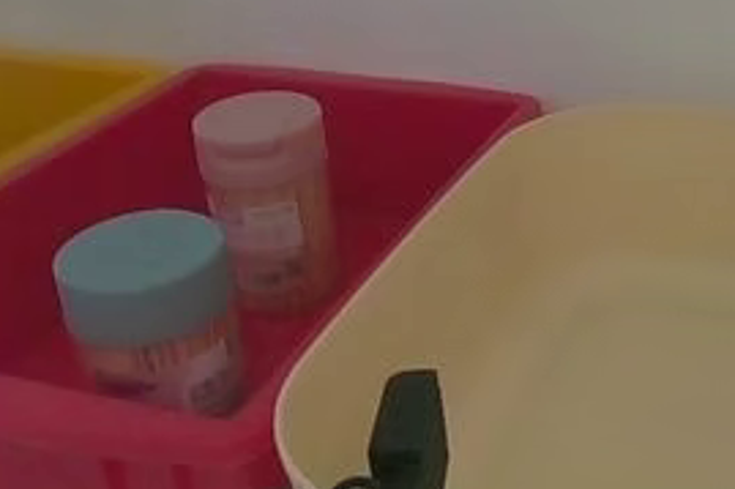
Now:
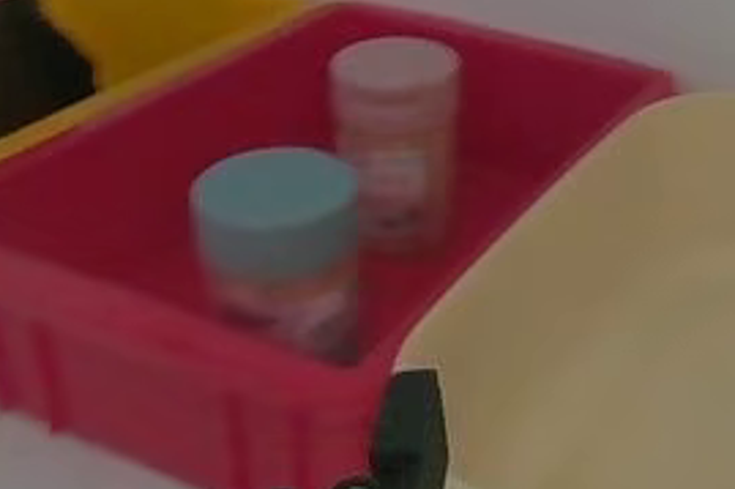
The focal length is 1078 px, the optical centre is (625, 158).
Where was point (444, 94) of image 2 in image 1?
[310, 142]
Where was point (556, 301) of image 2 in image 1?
[442, 331]
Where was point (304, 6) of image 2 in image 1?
[162, 74]
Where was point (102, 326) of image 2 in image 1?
out of view
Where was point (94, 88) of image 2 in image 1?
out of view
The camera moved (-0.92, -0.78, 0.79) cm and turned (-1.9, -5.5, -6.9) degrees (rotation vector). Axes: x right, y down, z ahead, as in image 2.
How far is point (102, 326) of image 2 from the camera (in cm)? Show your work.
Match in image 1: out of view, so can't triangulate
Depth ≈ 29.8 cm
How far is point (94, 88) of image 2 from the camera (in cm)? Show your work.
Match in image 1: out of view, so can't triangulate
Depth ≈ 50.7 cm
